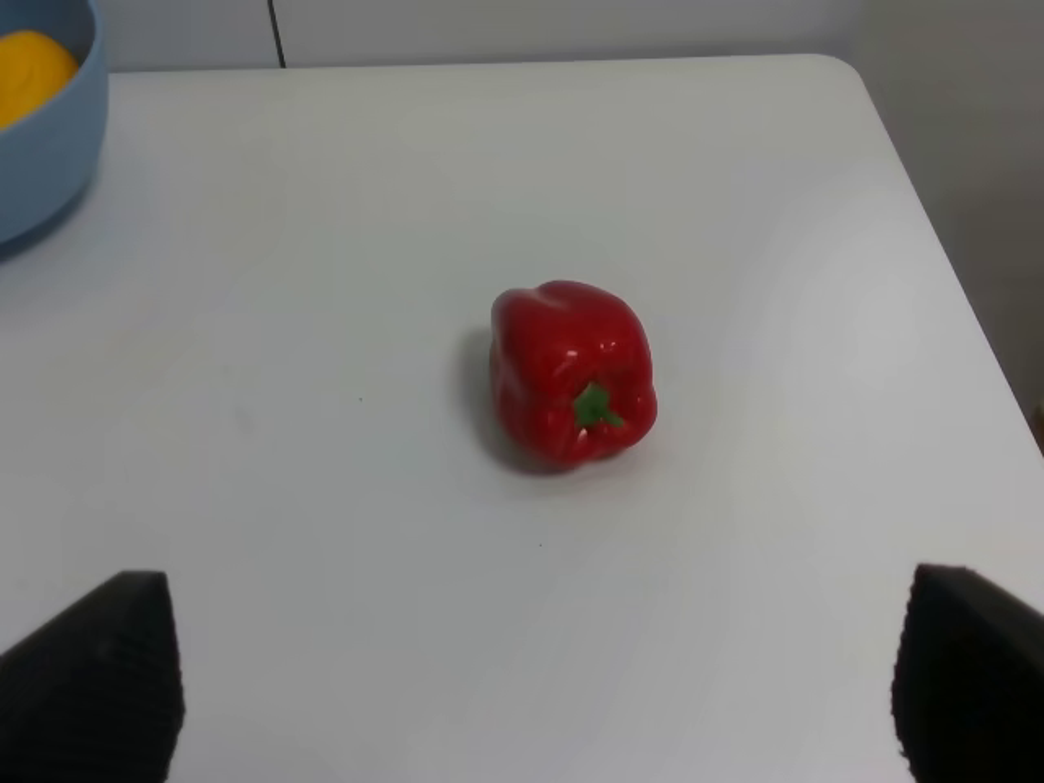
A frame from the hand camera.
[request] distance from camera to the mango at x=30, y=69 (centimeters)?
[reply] approximately 52.6 cm
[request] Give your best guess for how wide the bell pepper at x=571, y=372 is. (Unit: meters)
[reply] approximately 0.074 m
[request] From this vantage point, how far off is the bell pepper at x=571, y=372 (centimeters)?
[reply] approximately 41.8 cm
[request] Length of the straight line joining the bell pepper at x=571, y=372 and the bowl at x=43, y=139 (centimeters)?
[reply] approximately 28.2 cm
